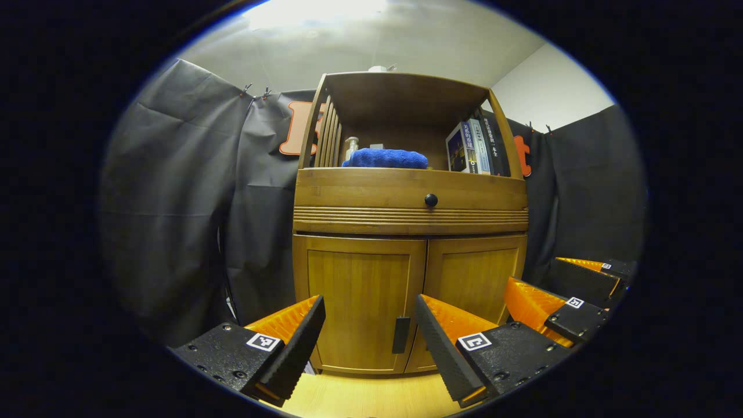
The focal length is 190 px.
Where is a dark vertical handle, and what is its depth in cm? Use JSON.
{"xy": [403, 320], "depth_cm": 31.3}
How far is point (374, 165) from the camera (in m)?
0.39
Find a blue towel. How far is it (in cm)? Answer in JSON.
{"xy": [370, 157], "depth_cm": 38.9}
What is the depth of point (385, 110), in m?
0.64
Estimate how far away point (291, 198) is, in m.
0.71
